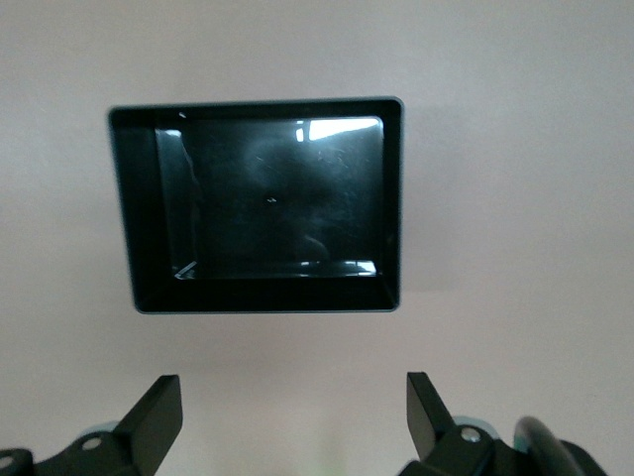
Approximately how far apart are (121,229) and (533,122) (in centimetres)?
58.1

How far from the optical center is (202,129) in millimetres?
509

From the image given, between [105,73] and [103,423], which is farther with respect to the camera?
[103,423]

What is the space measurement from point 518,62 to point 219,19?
379 mm

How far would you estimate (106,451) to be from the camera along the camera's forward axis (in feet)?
0.326

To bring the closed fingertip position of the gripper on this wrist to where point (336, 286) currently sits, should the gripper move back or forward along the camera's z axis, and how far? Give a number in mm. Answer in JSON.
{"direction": "forward", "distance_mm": 359}

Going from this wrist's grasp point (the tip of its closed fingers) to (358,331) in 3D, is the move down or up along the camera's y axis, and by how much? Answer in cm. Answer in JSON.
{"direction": "down", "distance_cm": 7.7}

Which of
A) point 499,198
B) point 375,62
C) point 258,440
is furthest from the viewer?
point 258,440

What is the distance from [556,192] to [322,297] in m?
0.342

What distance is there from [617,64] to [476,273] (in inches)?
12.18

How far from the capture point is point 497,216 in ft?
1.709

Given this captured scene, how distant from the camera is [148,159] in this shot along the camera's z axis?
1.623 feet

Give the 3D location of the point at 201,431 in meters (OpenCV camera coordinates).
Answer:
(-0.193, 0.314, 0.622)

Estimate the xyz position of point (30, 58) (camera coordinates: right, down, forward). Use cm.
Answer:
(-37.9, -23.8, 49.8)

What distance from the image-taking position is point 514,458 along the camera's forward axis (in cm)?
10.0

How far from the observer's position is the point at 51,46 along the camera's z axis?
0.494m

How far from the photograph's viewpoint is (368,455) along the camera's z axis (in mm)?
620

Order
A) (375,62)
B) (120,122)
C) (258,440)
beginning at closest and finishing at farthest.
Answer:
(120,122), (375,62), (258,440)

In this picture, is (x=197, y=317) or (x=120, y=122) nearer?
(x=120, y=122)

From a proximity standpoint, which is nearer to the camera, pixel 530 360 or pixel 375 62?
pixel 375 62

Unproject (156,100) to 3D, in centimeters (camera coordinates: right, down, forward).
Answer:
(-21.7, -18.4, 50.5)

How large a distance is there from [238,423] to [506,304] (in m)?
0.454

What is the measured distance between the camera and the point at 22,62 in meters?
0.500

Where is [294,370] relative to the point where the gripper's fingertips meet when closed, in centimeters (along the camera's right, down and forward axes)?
(-2.7, 14.1, 42.4)

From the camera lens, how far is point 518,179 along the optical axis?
0.508m

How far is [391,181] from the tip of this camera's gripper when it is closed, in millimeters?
358

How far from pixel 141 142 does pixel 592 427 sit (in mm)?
778
